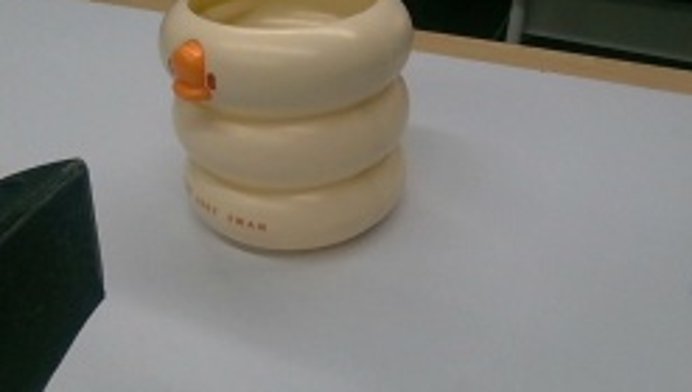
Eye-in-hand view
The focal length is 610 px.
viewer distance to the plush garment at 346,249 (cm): not in this picture
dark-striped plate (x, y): can't see any dark-striped plate
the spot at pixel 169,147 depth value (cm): 33.8
